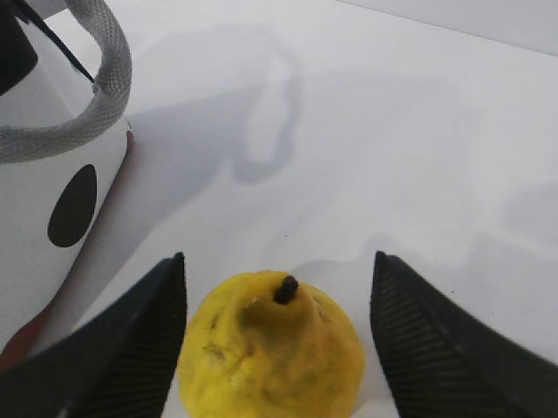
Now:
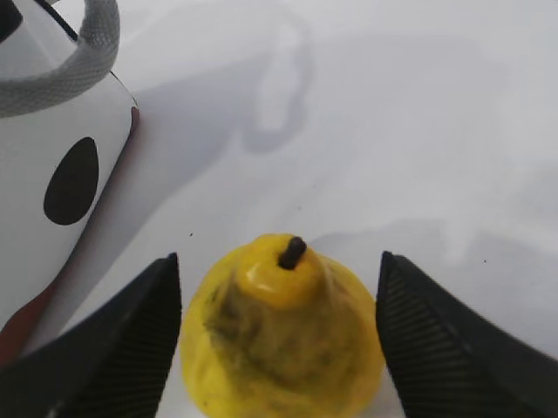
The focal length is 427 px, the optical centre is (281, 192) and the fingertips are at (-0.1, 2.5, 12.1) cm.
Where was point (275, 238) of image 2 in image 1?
[271, 275]
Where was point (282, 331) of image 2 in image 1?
[275, 355]
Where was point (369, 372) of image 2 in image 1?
[347, 391]
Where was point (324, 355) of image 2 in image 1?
[310, 376]
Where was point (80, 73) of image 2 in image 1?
[97, 120]
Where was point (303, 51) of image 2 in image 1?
[294, 84]
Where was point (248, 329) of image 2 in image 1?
[244, 353]
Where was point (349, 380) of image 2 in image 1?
[330, 398]
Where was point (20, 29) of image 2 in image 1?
[36, 69]
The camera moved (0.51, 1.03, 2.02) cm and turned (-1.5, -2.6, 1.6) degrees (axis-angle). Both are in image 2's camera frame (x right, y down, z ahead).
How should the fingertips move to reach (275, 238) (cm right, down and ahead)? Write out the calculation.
Match in image 1: (271, 275)
Lens distortion: small
Without the rotation = (271, 275) rotated by (1.5, 2.6, -1.6) degrees = (293, 263)
Disparity in y = 263 − 238 = 25 px
Pixels from centre = 263 − 192 = 71 px
Depth = (focal length × move down − pixels from centre × move ahead) / disparity = (427 × 1.03 − 71 × 2.02) / 25 = (439.81 − 143.42) / 25 = 296.39 / 25 = 11.9 cm
Right of the camera = (x − centre x) × depth / focal length = (275 − 281) × 11.9 / 427 = -0.2 cm
Down from the camera = (y − centre y) × depth / focal length = (238 − 192) × 11.9 / 427 = 1.3 cm
From the fingertips = (right, down, depth) − fingertips = (-0.2, 1.3, 11.9) − (-0.1, 2.5, 12.1) = (-0.1, -1.2, -0.2) cm
Between the fingers? maybe
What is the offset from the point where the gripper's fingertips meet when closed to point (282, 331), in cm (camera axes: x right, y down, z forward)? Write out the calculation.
Match in image 1: (275, 355)
Lens distortion: small
Without the rotation = (275, 355) rotated by (1.5, 2.6, -1.6) degrees = (299, 342)
Disparity in x = 299 − 282 = 17 px
Pixels from centre = 299 − 281 = 18 px
Depth = (focal length × move right − pixels from centre × move ahead) / disparity = (427 × 0.51 − 18 × 2.02) / 17 = (217.77 − 36.36) / 17 = 181.41 / 17 = 10.7 cm
Right of the camera = (x − centre x) × depth / focal length = (282 − 281) × 10.7 / 427 = 0.0 cm
Down from the camera = (y − centre y) × depth / focal length = (331 − 192) × 10.7 / 427 = 3.5 cm
From the fingertips = (right, down, depth) − fingertips = (0.0, 3.5, 10.7) − (-0.1, 2.5, 12.1) = (0.1, 1.0, -1.4) cm
Between the fingers? yes
